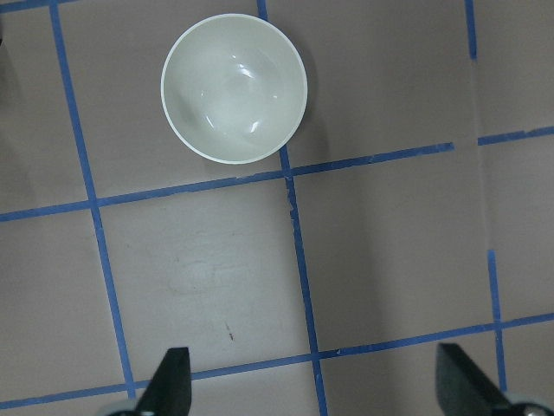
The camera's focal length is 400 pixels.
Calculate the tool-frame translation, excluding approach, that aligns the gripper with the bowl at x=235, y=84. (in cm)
Left: 6.7 cm; up: 16.9 cm
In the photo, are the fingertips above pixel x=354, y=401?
Yes
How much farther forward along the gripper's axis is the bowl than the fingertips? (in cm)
~34.0 cm
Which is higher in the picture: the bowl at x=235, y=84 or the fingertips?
The bowl at x=235, y=84
